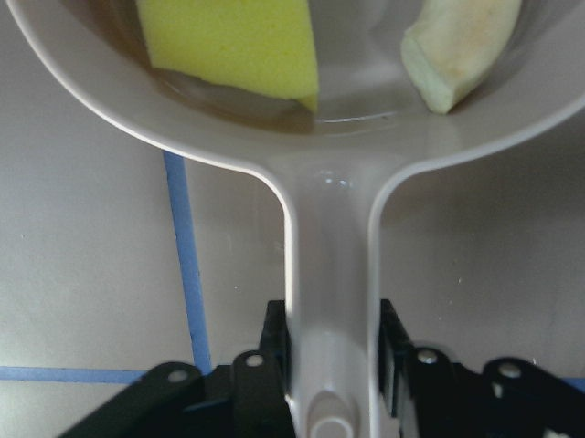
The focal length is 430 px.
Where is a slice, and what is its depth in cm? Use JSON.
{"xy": [456, 46], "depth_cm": 16.0}
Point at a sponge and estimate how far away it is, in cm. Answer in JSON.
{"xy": [238, 46], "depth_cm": 16.6}
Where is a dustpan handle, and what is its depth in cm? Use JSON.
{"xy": [329, 274], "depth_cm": 14.0}
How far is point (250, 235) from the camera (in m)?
0.216
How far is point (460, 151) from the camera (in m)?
0.136
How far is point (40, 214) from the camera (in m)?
0.223
